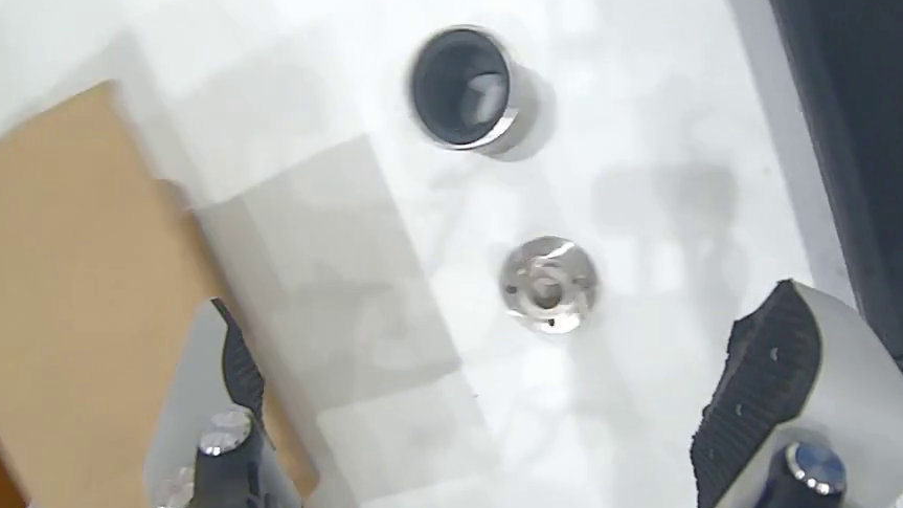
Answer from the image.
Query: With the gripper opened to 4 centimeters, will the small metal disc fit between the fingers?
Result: nope
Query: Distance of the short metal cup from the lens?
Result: around 25.2 centimeters
